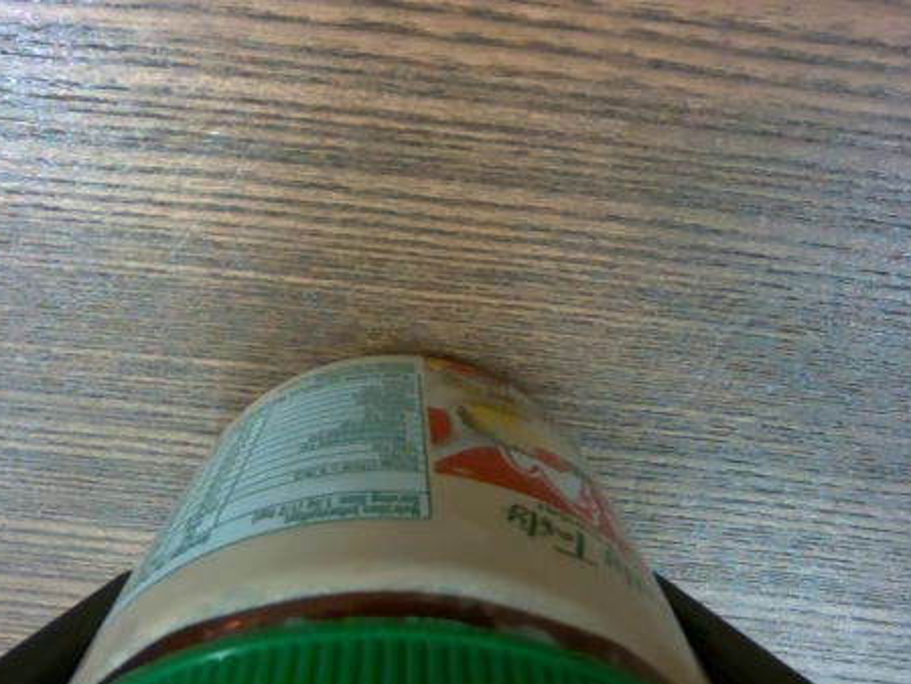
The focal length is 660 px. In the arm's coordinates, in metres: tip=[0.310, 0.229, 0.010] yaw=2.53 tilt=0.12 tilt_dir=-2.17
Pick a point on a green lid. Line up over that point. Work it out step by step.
Green lid: pixel (360, 672)
Where the gripper would land: (391, 526)
Error right in the picture ~ -0.002 m
Error up in the picture ~ 0.027 m (measured in the arm's xy plane; from this camera angle, the point appears below the landing spot)
Picture right, in the arm's axes = (cos(yaw), sin(yaw)) = (cos(2.53), sin(2.53)) = (-0.819, 0.574)
Picture up, in the arm's axes = (-sin(yaw), cos(yaw)) = (-0.574, -0.819)
Move = error right * picture right + error up * picture up = -0.002 * (-0.819, 0.574) + 0.027 * (-0.574, -0.819) = (-0.014, -0.023) m
New position = tip + move = (0.310, 0.229) + (-0.014, -0.023) = (0.296, 0.206) m
Distance to move = sqrt((-0.014)**2 + (-0.023)**2) = 0.027 m
Lined up before the move (within 0.02 m)? 0.027 >= 0.02, so no
